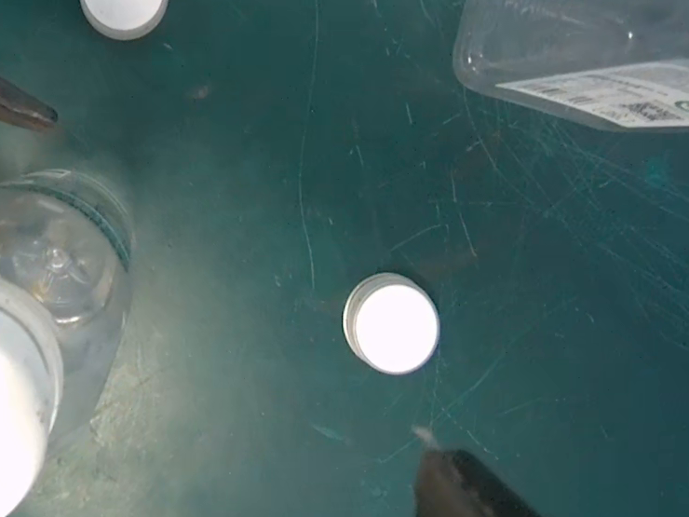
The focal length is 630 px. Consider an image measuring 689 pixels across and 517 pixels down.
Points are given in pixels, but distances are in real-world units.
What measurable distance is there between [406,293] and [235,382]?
0.087 meters

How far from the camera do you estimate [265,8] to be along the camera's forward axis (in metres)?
0.282

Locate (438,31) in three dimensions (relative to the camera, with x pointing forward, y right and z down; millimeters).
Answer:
(310, 43, -101)

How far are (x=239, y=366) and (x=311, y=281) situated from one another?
0.050 m

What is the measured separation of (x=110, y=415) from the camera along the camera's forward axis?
287mm

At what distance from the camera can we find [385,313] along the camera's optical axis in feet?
1.017

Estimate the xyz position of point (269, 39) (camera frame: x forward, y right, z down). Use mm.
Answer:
(284, -33, -95)

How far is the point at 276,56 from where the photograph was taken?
0.941 ft

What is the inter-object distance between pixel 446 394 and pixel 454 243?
2.62 inches

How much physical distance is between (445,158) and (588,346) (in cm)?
10.9

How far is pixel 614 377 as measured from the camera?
364 mm

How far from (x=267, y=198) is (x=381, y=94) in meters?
0.070

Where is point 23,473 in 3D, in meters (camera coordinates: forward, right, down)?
(0.106, -0.056, 0.036)

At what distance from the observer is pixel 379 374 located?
32.6cm

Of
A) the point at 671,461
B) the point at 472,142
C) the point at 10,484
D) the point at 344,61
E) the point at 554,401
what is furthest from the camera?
the point at 671,461

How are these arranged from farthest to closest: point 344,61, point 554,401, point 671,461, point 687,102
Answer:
1. point 671,461
2. point 554,401
3. point 344,61
4. point 687,102

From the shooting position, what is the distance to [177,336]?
0.956 ft

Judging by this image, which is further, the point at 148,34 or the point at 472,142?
the point at 472,142

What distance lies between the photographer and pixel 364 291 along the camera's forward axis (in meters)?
0.311

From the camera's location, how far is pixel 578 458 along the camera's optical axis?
0.363 m

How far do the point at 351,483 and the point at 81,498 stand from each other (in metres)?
0.126

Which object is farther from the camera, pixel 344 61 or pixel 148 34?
pixel 344 61
